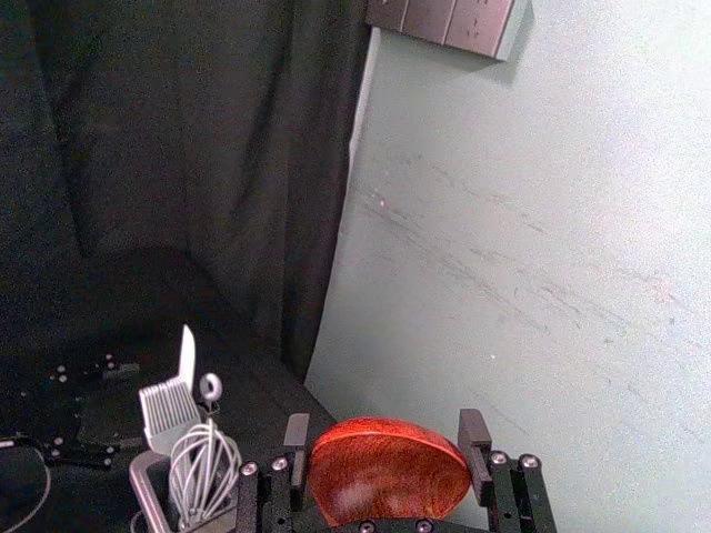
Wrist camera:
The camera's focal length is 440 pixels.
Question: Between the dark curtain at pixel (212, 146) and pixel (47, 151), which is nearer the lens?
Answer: pixel (47, 151)

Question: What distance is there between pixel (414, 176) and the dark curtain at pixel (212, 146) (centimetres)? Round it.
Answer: 37 centimetres

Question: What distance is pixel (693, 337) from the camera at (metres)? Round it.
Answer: 0.53 metres

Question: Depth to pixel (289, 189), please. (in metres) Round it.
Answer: 0.90 metres

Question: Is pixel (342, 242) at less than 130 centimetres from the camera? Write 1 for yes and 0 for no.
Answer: 1

